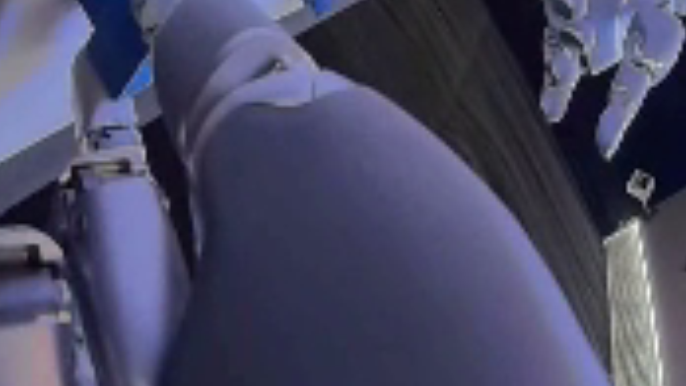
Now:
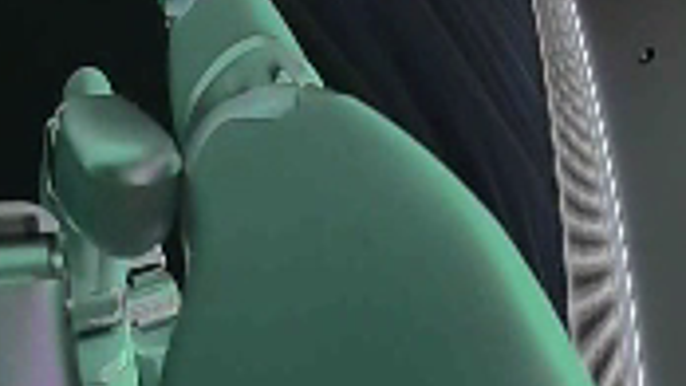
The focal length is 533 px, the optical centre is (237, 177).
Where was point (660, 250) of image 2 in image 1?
out of view
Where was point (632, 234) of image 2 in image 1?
out of view
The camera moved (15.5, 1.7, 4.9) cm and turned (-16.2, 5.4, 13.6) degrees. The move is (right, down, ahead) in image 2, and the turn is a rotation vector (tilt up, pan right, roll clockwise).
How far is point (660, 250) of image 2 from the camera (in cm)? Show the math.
Match in image 1: out of view, so can't triangulate
Depth: about 135.9 cm
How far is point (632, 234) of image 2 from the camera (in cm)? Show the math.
Match in image 1: out of view, so can't triangulate
Depth: about 147.7 cm
